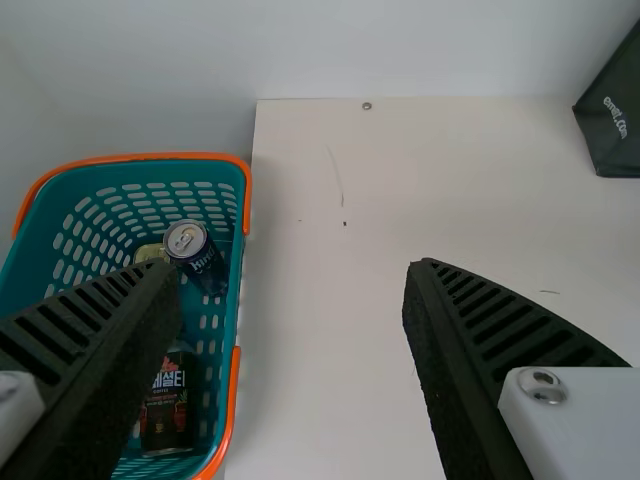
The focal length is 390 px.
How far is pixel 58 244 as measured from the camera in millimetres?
488

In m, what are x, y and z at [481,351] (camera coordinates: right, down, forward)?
(0.033, 0.024, 0.080)

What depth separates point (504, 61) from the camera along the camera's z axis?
54.4 cm

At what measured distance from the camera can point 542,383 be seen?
6.4 cm

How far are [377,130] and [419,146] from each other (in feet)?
0.21

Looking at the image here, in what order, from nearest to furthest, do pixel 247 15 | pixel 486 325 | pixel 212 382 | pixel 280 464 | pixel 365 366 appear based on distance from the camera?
pixel 486 325 → pixel 280 464 → pixel 365 366 → pixel 247 15 → pixel 212 382

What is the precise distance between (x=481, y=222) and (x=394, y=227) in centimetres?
11.2

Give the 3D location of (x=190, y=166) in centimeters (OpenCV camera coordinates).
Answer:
(-17.2, -8.9, 51.8)

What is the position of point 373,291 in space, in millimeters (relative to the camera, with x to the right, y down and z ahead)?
(63, 68, 462)

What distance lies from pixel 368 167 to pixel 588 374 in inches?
19.37

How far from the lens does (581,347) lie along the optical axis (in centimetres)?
7.7

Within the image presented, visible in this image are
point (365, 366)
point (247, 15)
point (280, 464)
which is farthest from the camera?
point (247, 15)

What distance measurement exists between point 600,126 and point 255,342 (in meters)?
0.54

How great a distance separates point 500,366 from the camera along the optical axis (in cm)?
7.5

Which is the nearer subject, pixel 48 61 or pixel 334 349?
pixel 334 349

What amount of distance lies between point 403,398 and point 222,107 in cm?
49.8

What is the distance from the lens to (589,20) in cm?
49.2

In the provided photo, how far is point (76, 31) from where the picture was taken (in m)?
0.51

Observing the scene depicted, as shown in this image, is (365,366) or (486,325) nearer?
(486,325)

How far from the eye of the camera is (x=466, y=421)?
0.223ft

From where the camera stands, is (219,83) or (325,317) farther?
(219,83)

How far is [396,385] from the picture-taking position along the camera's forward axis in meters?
0.41

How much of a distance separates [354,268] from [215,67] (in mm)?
352
